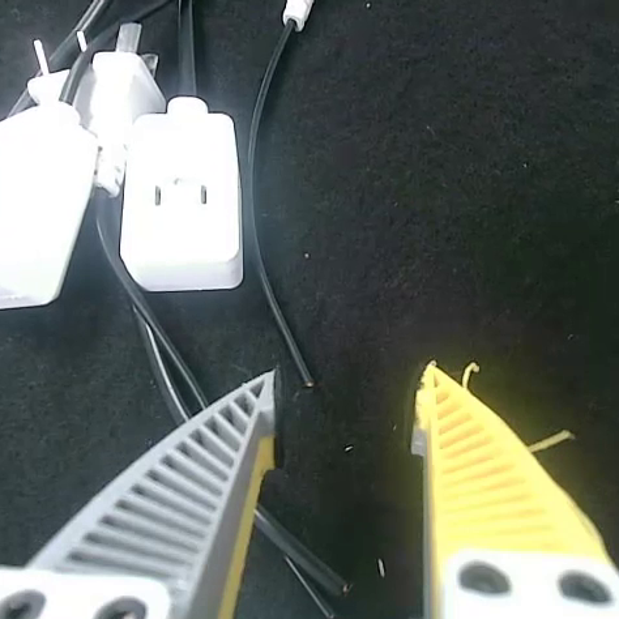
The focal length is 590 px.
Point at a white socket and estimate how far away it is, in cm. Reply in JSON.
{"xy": [182, 201], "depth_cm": 15.9}
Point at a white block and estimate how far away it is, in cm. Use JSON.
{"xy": [15, 216], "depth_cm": 15.0}
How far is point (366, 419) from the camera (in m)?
0.166
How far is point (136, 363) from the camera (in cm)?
16.7
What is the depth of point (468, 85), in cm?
21.5
